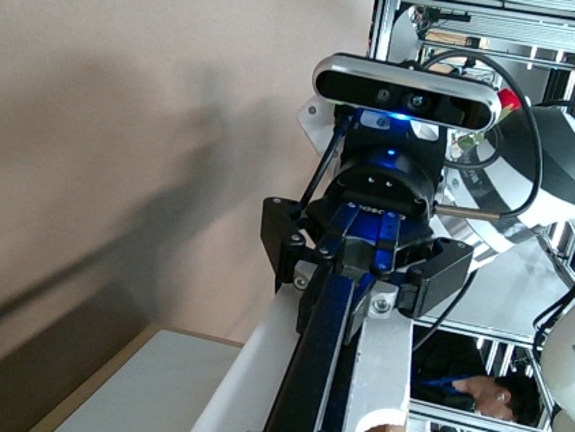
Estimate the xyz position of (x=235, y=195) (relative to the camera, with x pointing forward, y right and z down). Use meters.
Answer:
(0.576, -0.056, -0.021)

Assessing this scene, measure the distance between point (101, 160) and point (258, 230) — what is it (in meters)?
0.369

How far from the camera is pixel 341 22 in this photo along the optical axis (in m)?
0.950

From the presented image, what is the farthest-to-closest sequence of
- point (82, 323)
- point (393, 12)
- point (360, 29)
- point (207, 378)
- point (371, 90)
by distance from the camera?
point (393, 12) → point (360, 29) → point (207, 378) → point (82, 323) → point (371, 90)

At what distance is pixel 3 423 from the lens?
28.3 centimetres

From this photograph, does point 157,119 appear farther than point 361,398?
Yes

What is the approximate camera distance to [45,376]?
1.027 ft

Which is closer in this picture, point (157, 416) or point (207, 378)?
point (157, 416)

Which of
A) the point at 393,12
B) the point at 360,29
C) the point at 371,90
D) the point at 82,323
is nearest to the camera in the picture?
the point at 371,90

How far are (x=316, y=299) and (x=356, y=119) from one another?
0.137m

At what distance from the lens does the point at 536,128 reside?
0.408 m

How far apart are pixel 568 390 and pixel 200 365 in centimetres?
34.0

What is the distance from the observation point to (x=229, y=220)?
57.5cm

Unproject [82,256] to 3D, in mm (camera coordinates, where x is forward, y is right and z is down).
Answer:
(327, -125, 25)

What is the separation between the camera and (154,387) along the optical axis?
36.8cm

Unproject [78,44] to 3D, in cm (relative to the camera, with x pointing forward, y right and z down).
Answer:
(28.7, -10.8, -8.8)

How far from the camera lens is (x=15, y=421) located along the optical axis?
0.293 m

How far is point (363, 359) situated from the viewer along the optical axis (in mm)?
237

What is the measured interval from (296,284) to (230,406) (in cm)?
9.4

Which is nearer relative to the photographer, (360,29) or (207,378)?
(207,378)

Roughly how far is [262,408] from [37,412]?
0.184 meters

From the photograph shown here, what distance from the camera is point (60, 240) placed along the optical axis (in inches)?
11.96

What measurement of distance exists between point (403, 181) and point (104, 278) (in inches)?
8.05
